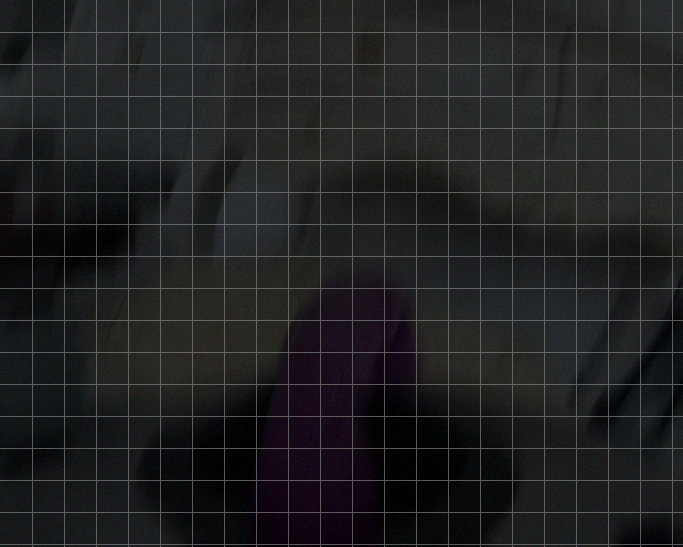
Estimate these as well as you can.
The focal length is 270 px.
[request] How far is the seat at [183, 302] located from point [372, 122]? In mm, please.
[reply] Approx. 245 millimeters.
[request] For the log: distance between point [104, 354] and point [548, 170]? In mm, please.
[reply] Approx. 378 millimeters.
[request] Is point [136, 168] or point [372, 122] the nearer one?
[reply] Point [136, 168].
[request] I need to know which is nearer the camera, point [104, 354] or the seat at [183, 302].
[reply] Point [104, 354].
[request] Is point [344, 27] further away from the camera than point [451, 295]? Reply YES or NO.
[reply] NO.
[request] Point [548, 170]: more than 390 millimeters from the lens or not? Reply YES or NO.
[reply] NO.
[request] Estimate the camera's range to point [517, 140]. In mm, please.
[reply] Approx. 223 millimeters.
